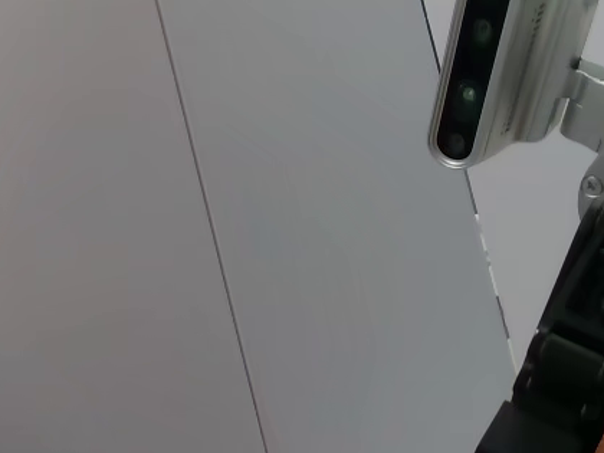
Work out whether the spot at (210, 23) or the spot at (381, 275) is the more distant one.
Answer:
spot at (381, 275)
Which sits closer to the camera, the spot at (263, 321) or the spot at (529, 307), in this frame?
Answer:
spot at (263, 321)
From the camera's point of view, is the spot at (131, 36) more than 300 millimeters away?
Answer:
Yes.
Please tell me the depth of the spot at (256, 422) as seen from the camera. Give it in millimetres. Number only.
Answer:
571
